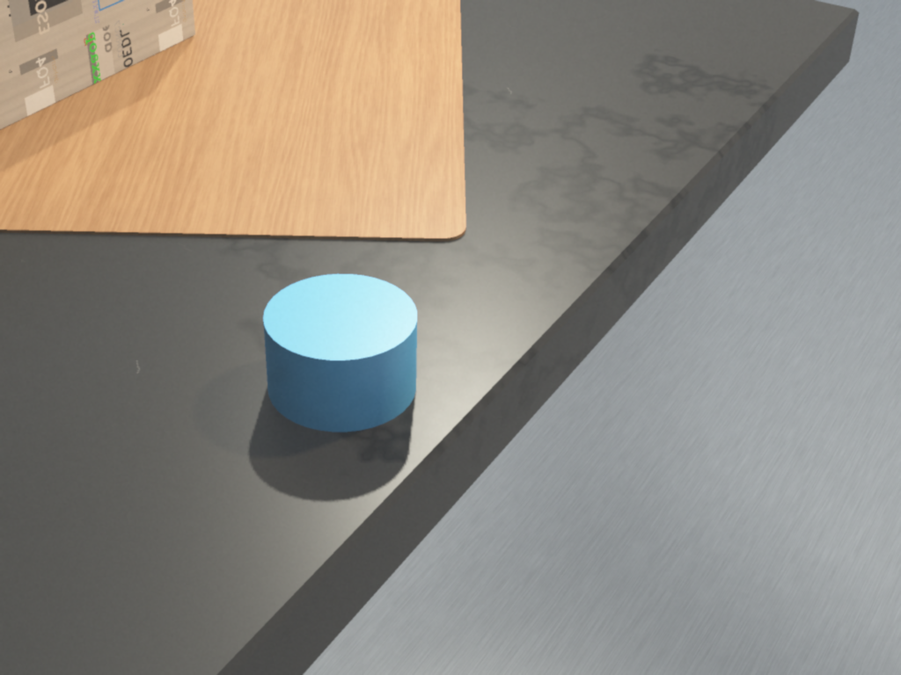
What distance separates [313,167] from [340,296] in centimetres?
12.4

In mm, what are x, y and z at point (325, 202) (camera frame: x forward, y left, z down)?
(484, 44, -47)

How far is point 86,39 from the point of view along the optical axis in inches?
21.46

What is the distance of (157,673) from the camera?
1.017 feet

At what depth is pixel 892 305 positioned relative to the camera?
1.778 meters

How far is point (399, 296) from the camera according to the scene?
39.4cm

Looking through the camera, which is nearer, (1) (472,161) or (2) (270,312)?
(2) (270,312)

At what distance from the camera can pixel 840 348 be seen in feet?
5.563

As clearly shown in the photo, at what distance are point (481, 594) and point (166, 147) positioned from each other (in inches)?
35.23

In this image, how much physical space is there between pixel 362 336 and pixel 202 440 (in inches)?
2.05

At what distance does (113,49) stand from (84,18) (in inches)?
0.87

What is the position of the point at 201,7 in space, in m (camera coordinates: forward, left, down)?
(0.627, 0.113, -0.150)

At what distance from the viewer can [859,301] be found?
1.783 metres

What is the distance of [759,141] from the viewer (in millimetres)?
568

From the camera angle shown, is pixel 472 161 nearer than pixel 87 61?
Yes

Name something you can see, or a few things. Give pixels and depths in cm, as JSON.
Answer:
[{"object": "cylinder", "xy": [340, 352], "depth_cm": 37.1}]

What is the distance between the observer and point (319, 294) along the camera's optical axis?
0.393 metres

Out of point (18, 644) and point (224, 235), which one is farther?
point (224, 235)
